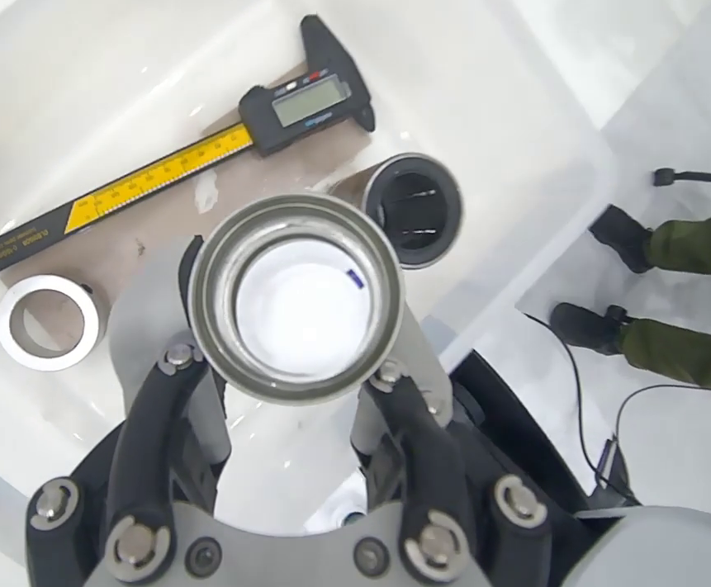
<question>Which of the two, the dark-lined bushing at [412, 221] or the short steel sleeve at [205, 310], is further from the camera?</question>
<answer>The dark-lined bushing.</answer>
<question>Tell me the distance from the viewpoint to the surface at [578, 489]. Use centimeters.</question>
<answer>About 78.5 centimeters.</answer>
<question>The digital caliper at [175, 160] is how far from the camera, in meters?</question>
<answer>About 0.197 meters.</answer>
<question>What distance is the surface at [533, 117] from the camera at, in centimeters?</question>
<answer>About 18.7 centimeters.</answer>
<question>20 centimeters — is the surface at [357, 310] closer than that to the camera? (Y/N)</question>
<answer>Y.</answer>
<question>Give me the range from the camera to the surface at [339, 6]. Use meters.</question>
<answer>About 0.229 meters.</answer>
